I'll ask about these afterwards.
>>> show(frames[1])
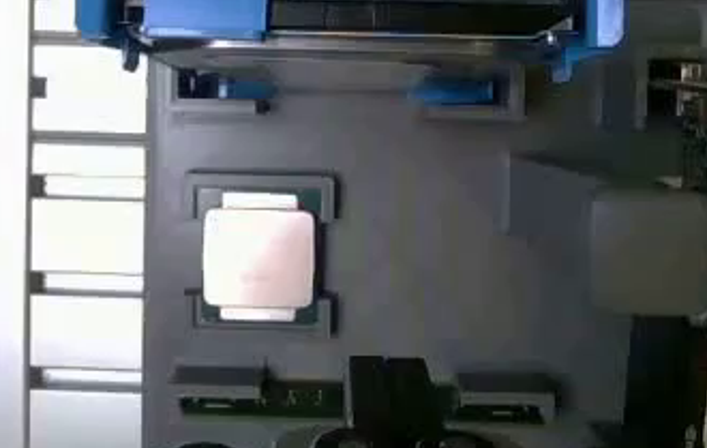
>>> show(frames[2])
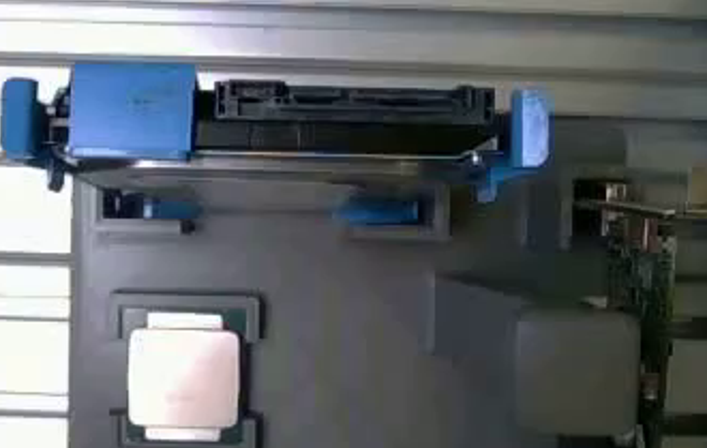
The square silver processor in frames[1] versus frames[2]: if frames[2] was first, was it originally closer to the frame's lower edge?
Yes

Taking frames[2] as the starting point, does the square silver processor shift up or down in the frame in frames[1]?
Up

